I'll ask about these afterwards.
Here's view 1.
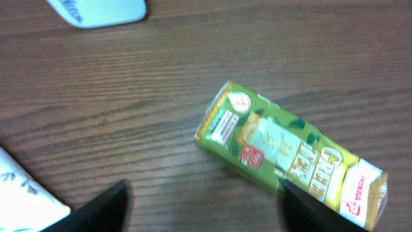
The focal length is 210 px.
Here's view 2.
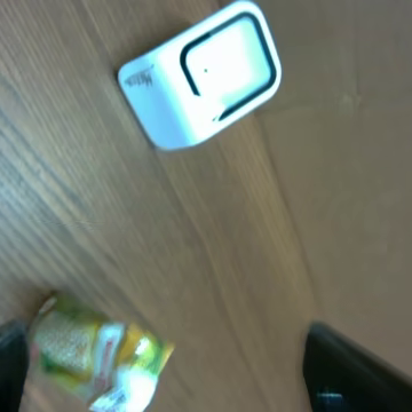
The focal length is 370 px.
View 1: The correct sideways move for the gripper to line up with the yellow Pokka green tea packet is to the right.
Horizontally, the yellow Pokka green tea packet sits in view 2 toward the left.
